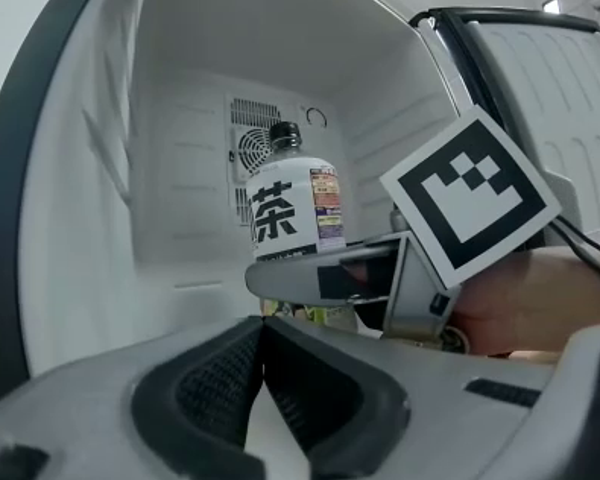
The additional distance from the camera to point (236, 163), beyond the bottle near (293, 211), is 0.130 m.
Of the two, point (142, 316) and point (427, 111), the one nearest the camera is point (142, 316).
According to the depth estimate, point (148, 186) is 0.229 m from the camera.
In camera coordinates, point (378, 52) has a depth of 0.284 m.
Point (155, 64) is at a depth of 0.221 m.
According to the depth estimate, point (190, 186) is 0.258 m from the camera.
